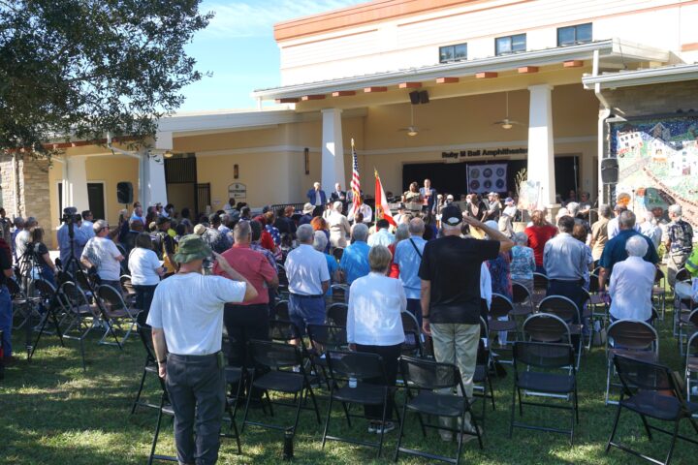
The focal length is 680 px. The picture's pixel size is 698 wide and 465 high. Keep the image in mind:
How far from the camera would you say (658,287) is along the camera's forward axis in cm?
1013

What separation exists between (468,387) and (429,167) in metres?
20.5

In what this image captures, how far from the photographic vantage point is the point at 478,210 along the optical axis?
1764 centimetres

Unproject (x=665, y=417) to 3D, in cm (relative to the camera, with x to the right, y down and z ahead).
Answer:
(220, 128, 470)

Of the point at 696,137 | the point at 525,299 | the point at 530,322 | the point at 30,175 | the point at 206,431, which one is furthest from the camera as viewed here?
the point at 30,175

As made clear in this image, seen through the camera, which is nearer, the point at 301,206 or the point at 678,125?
the point at 678,125

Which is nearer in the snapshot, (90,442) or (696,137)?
(90,442)

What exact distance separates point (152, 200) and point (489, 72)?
922cm

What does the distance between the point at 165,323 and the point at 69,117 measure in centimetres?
506

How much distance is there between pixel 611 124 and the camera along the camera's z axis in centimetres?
1576

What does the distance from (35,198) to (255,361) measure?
18.0 meters

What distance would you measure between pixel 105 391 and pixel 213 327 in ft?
10.2

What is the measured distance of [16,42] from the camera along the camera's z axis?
23.8 ft

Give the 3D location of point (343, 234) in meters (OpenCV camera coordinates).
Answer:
(-0.10, 0.05, 12.99)

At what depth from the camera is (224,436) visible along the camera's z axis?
5348 mm

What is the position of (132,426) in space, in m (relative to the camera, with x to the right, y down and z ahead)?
(-1.88, 1.69, 5.88)

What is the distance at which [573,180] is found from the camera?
883 inches

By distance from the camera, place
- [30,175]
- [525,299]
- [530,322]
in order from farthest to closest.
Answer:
[30,175], [525,299], [530,322]

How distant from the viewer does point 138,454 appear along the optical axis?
5281 millimetres

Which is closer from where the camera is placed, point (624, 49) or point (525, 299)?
point (525, 299)

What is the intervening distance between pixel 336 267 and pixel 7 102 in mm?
4256

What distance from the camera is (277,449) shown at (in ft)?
17.5

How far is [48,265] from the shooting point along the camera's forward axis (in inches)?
383
